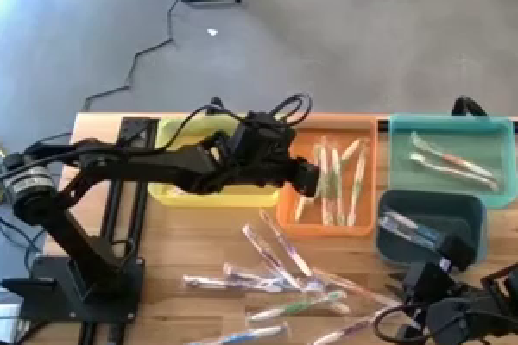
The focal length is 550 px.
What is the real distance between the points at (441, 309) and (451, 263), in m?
0.146
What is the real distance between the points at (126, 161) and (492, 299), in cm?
52.1
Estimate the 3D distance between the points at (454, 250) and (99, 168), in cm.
50.5
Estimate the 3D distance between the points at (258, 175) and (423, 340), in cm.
39.0
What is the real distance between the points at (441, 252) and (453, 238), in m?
0.028
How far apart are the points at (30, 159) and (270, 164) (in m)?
0.373
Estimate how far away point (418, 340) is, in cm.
78.6
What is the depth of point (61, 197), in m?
0.691
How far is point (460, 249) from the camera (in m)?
0.824
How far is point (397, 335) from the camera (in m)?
0.781
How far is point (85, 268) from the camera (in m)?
0.889
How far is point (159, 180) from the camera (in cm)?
81.2
